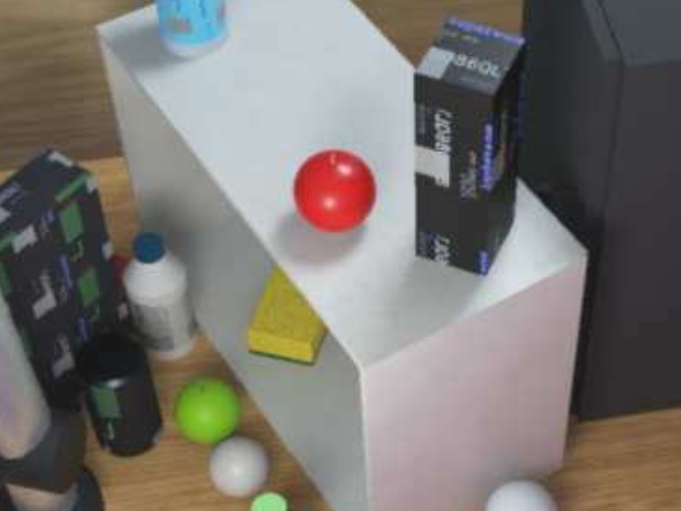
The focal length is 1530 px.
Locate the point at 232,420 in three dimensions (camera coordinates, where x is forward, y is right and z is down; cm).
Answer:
(149.7, -10.4, 16.0)

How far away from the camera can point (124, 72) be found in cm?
150.5

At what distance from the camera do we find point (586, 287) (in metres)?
1.375

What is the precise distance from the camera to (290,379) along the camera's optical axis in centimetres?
156.2

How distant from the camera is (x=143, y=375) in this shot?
4.736ft

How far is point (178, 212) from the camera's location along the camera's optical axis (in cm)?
167.0

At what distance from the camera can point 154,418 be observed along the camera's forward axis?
4.909 feet

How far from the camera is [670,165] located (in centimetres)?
125.8

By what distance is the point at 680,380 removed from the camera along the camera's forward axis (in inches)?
58.65

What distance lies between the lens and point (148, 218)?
5.418 ft

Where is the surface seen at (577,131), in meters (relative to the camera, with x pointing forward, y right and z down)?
(1.296, 0.200, -0.105)

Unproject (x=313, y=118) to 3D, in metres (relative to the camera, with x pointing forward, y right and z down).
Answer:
(1.371, -0.023, -0.120)
